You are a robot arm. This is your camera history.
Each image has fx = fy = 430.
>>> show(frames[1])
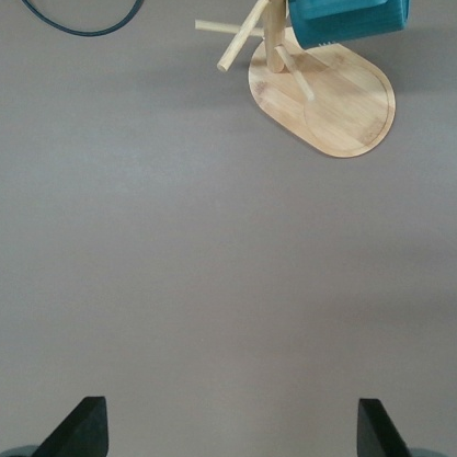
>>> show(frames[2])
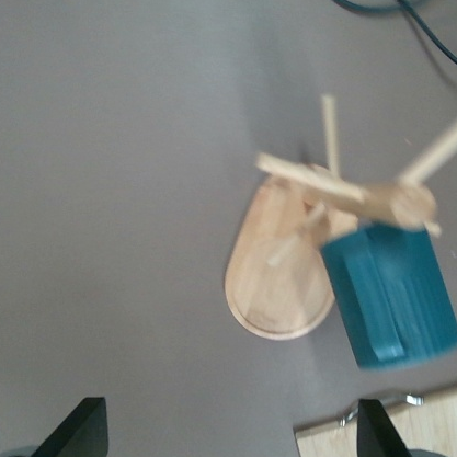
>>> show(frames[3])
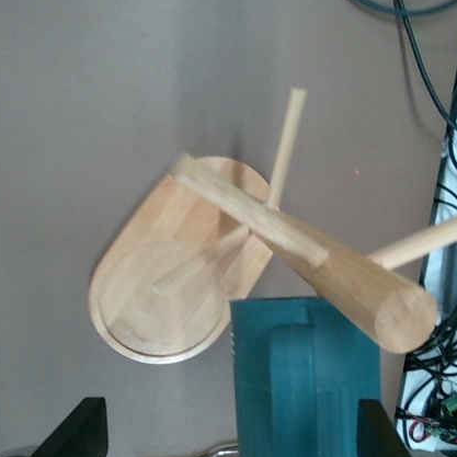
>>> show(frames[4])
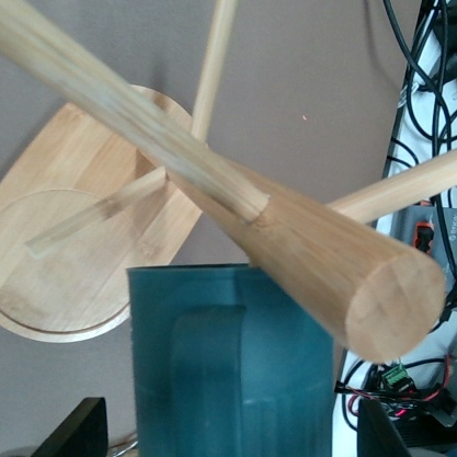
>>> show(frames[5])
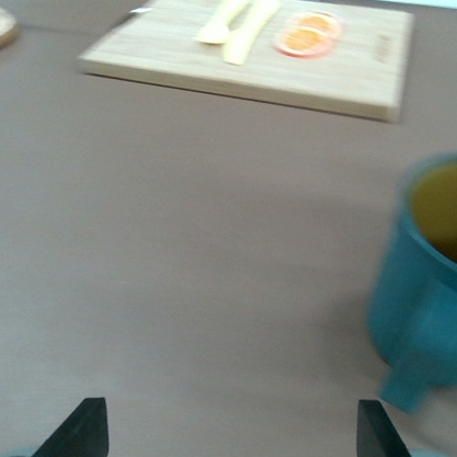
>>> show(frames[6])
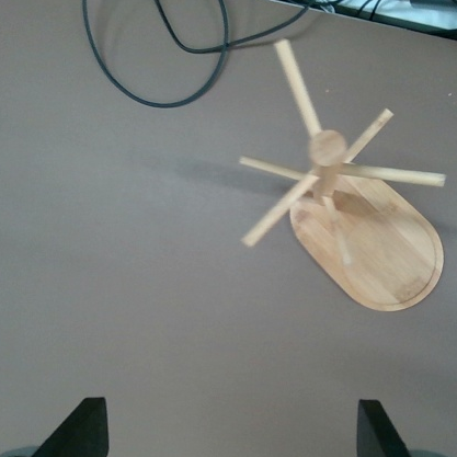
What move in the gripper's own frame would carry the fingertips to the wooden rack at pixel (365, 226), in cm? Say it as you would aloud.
Right by fifteen centimetres, up by eight centimetres, forward by forty centimetres
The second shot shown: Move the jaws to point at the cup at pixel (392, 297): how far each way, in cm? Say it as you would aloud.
Right by ten centimetres, up by three centimetres
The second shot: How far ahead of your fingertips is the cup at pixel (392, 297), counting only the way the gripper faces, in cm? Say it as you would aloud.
Eleven centimetres
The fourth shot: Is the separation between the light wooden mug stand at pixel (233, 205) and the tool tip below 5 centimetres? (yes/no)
No
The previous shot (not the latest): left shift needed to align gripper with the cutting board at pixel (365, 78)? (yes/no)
No
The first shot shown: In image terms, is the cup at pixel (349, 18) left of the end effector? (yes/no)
No
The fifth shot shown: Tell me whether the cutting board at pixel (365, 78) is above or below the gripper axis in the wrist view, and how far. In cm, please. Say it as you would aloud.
Up by twenty-two centimetres
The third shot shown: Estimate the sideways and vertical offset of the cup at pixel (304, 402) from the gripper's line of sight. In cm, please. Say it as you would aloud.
Right by three centimetres, up by zero centimetres
